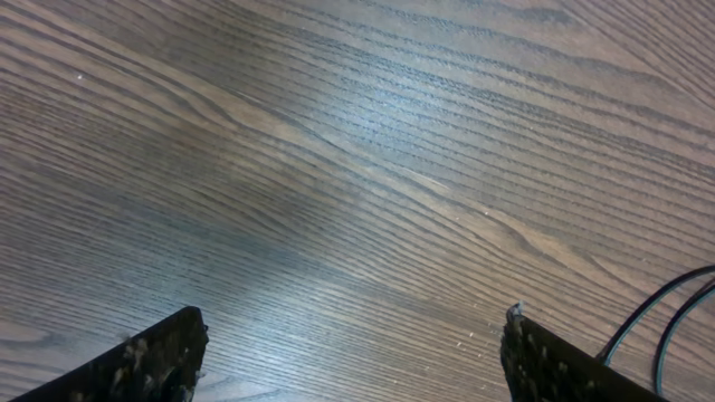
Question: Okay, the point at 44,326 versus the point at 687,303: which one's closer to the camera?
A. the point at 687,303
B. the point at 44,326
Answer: B

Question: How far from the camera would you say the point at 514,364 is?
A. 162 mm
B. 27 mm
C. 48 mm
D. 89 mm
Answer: D

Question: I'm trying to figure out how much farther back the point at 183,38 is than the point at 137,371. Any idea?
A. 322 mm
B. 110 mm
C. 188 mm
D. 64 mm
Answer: B

